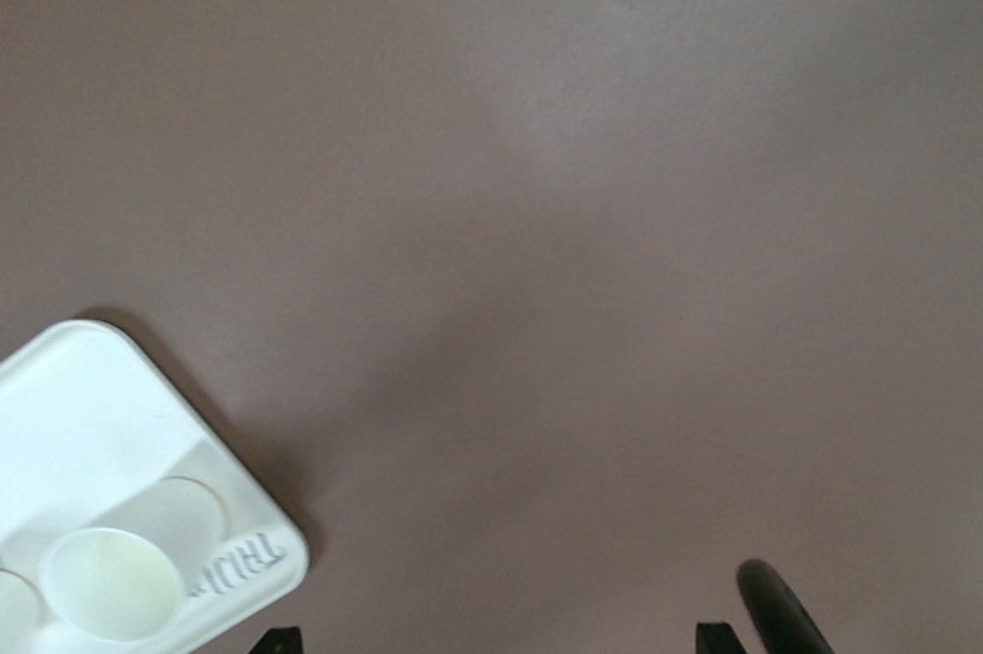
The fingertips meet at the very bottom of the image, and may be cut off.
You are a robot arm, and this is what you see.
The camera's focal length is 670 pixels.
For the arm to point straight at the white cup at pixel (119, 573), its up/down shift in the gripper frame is 6.8 cm down.
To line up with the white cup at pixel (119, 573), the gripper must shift left.
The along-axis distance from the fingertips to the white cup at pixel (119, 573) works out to 20.7 cm.
